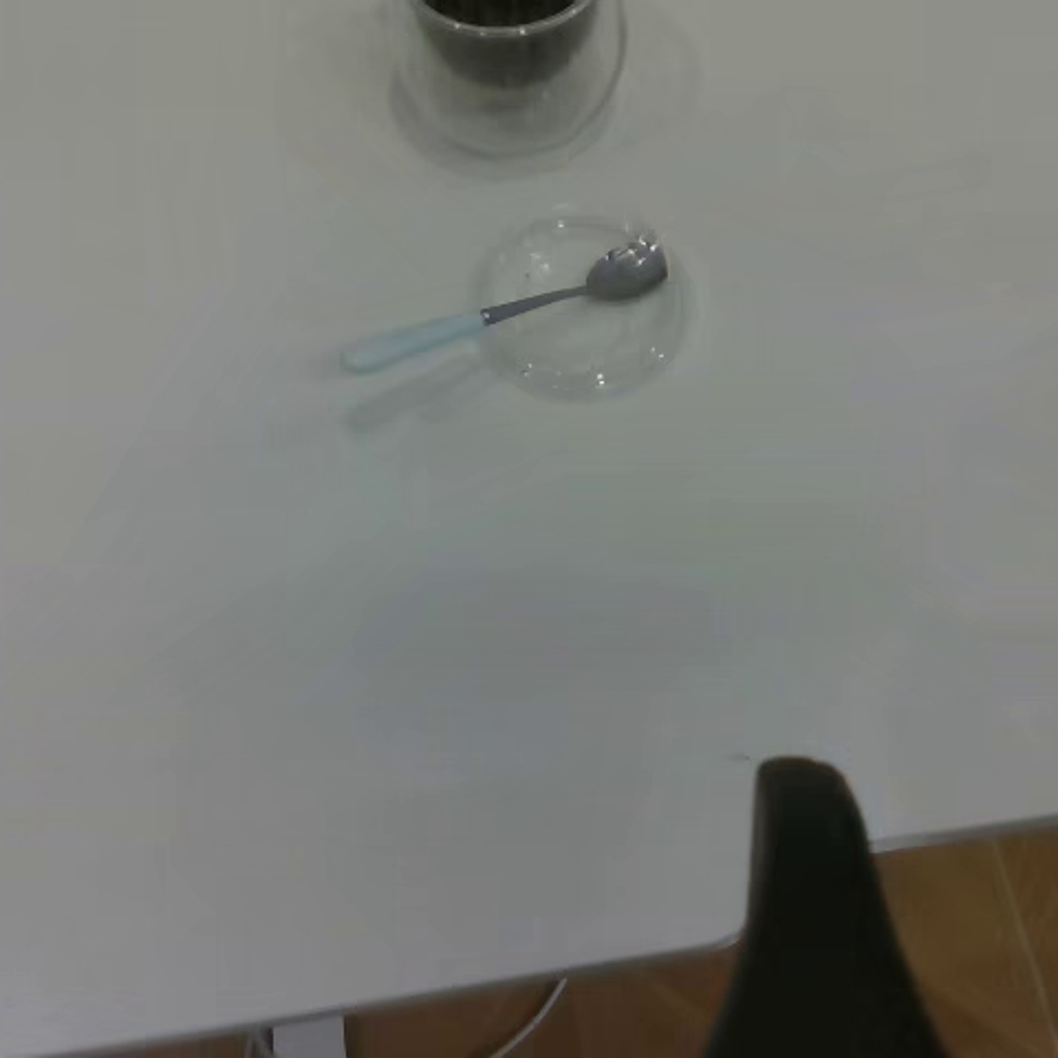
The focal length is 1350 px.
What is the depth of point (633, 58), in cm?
62.2
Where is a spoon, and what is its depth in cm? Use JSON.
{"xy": [629, 270], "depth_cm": 56.7}
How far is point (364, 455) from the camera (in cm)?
53.3
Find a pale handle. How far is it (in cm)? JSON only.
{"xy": [371, 353], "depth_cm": 54.9}
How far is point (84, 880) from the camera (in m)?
0.463
